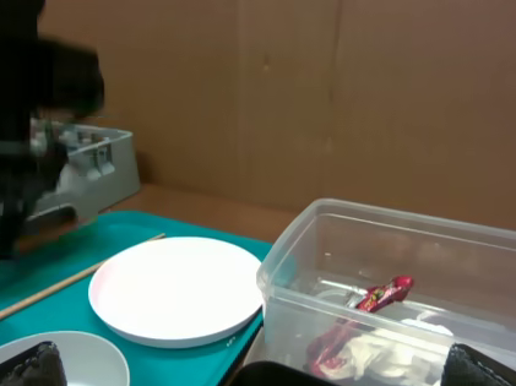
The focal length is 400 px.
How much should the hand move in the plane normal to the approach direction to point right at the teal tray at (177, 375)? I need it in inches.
left by 2.5 inches; down by 7.2 inches
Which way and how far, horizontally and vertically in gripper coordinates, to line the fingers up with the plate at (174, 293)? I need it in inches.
left by 3.3 inches; down by 6.9 inches
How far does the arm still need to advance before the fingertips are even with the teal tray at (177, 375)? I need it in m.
roughly 0.172 metres
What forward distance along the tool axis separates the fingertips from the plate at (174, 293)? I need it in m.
roughly 0.278 metres
